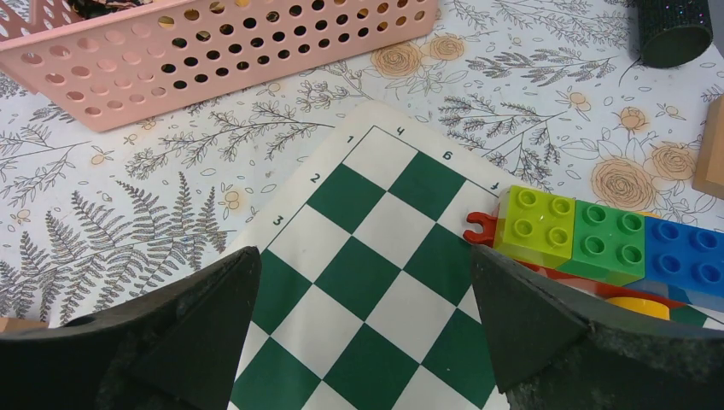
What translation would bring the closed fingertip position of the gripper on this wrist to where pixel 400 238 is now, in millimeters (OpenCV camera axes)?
(22, 0, 76)

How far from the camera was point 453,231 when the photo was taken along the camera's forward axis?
8.89 inches

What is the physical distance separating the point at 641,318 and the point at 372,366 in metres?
0.144

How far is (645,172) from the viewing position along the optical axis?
239mm

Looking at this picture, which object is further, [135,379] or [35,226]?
[35,226]

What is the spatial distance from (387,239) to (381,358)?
0.222 ft

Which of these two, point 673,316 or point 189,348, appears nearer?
point 189,348

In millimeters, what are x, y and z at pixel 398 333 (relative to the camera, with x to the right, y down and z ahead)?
(18, 68, 202)

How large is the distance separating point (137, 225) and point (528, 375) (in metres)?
0.238

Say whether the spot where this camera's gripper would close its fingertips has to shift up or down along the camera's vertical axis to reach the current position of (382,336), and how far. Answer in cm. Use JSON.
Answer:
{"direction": "down", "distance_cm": 5.1}

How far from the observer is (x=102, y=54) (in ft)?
0.693

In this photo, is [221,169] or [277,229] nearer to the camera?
[277,229]

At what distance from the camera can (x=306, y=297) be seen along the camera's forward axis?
212 millimetres

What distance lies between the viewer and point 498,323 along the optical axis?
4.65 inches

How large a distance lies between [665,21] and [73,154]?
431 mm

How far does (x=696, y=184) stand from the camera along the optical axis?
0.231 m

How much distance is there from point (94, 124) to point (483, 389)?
11.82 inches

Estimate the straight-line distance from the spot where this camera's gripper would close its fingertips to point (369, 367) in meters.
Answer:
0.081

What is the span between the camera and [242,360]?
0.199m

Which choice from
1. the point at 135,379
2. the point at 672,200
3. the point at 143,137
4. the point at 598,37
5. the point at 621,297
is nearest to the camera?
the point at 135,379

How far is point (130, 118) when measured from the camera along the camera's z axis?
261 mm

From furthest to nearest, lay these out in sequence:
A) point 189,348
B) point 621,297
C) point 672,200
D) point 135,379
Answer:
1. point 672,200
2. point 621,297
3. point 189,348
4. point 135,379

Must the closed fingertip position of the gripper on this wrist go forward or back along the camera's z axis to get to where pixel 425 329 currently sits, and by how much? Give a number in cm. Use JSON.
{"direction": "forward", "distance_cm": 5.3}

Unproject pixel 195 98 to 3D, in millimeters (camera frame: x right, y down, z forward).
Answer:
(-123, -80, 267)

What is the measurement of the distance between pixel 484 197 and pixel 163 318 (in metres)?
0.197

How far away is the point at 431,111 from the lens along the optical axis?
0.870 feet

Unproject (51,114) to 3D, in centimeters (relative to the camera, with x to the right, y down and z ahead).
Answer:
(-23.8, -7.2, 27.7)
